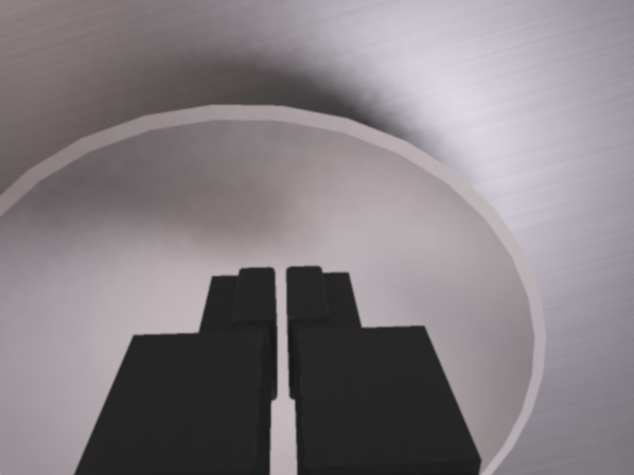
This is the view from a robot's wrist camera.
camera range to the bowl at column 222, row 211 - 15 centimeters
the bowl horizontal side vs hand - left
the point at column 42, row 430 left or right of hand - left
